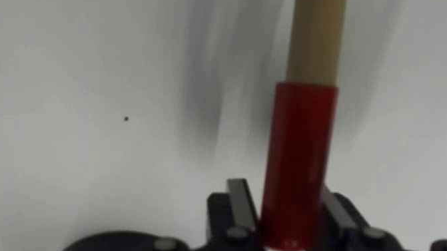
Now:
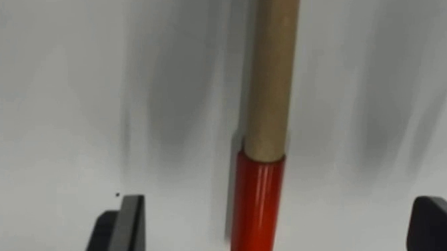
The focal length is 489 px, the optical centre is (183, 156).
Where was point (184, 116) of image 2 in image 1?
[192, 36]
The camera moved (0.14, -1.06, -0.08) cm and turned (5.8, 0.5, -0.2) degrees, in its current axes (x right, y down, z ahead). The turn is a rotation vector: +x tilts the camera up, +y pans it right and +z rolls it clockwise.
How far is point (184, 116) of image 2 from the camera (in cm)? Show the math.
Match in image 1: (192, 36)
Lens distortion: small
With the camera's turn undone = (192, 36) rotated by (-5.8, -0.5, 0.2) degrees = (188, 87)
Shift in y = 87 − 116 = -29 px
Pixels from centre = 87 − 156 = -69 px
Depth = (focal length × move down − pixels from centre × move ahead) / shift = (489 × (-1.06) − (-69) × (-0.08)) / (-29) = (-518.34 − 5.52) / (-29) = -523.86 / (-29) = 18.1 cm
